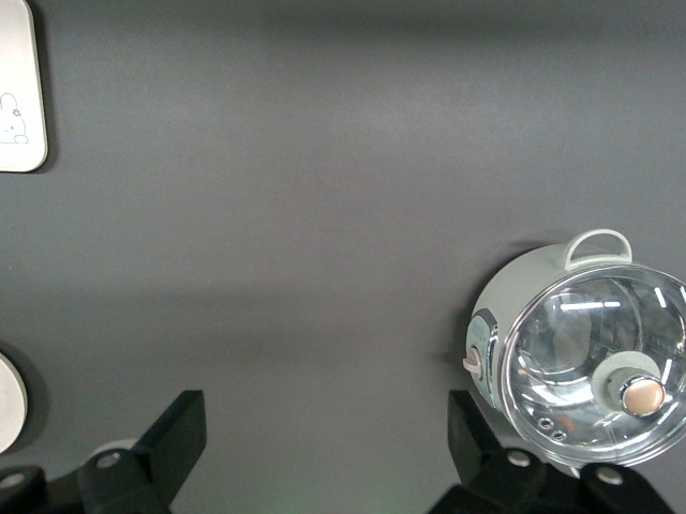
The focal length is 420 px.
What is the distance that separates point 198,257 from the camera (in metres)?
0.563

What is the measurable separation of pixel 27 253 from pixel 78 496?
60.3cm

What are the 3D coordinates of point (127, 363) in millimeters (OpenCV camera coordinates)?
(-316, 152, 595)

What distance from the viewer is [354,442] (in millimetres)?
614

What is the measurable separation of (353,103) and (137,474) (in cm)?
49.0

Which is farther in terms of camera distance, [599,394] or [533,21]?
[533,21]

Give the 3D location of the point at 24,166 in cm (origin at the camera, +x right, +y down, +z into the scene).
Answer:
(-42.2, -12.1, 53.9)

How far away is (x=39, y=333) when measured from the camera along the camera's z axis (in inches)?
23.16

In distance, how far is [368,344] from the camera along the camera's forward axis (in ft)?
1.914

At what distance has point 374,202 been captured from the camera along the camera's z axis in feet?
1.789

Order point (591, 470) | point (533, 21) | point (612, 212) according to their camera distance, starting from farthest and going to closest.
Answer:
point (612, 212)
point (533, 21)
point (591, 470)

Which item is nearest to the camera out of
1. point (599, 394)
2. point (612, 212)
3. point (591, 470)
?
point (591, 470)

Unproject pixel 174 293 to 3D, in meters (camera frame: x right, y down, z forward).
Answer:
(-0.238, 0.049, 0.573)

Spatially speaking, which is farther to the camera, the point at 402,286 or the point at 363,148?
the point at 402,286

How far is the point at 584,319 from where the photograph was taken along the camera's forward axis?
531 millimetres

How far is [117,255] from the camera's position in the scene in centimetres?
56.4

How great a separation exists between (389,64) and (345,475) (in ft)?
1.916

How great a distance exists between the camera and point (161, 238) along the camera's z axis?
1.832ft

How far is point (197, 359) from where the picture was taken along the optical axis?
592mm

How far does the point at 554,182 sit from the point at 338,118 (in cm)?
29.3

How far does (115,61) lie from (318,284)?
0.384 metres

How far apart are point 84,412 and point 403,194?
0.565m
